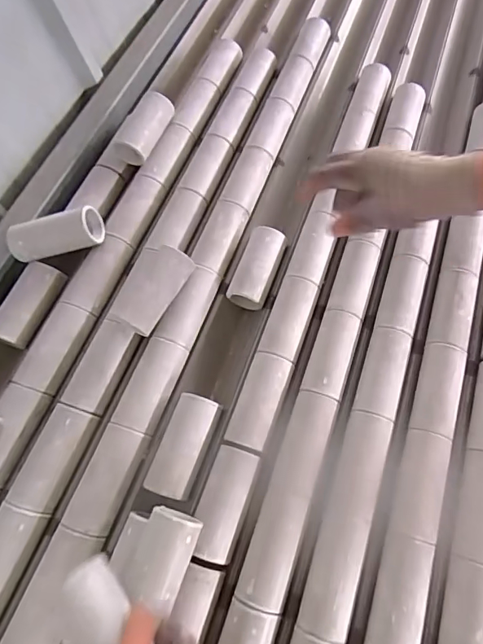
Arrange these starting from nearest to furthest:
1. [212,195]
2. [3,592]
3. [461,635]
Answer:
1. [461,635]
2. [3,592]
3. [212,195]

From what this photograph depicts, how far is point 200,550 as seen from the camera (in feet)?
1.295

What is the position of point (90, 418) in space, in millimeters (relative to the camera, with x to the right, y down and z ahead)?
(-131, 82, 451)

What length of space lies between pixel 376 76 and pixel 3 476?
58.8 centimetres

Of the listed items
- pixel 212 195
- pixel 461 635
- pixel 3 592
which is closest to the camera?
pixel 461 635

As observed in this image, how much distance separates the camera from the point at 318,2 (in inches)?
26.84

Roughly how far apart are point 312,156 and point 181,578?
18.09 inches

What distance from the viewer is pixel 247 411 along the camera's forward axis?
0.431 metres

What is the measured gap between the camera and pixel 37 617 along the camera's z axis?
399 millimetres

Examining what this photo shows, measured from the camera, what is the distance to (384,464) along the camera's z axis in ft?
1.308

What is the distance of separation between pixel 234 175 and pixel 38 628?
0.428 m

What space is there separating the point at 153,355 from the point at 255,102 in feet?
1.108

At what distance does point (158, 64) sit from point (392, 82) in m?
0.323

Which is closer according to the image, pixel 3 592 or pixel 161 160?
pixel 3 592

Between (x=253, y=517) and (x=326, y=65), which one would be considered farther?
(x=326, y=65)

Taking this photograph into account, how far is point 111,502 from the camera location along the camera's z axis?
16.65 inches

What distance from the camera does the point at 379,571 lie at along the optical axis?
0.376m

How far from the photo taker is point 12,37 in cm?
47.4

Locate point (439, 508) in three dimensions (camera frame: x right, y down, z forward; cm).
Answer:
(16.4, 15.1, 37.9)

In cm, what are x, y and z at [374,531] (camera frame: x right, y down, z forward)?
(11.1, 16.7, 38.5)

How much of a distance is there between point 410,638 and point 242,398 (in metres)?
0.218

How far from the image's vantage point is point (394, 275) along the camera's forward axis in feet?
1.507

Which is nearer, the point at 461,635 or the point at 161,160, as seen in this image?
the point at 461,635
